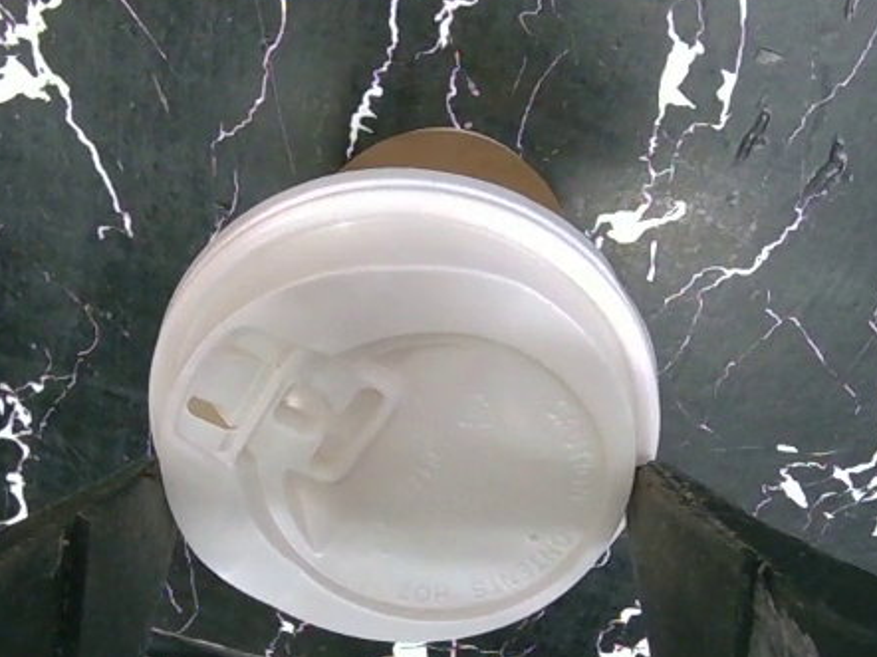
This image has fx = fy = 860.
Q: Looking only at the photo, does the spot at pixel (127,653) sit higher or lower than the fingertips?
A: lower
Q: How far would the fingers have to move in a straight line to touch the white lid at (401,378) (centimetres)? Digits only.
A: 2.4
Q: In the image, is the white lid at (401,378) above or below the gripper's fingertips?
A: above
